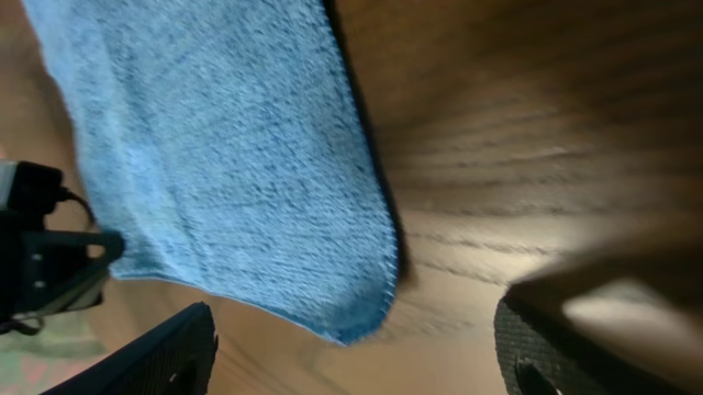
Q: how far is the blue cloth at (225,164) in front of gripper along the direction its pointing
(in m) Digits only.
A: 0.079
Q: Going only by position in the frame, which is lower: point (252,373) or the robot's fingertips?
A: point (252,373)
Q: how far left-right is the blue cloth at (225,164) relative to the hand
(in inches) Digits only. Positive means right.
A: -2.2
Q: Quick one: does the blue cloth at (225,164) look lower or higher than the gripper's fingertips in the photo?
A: higher
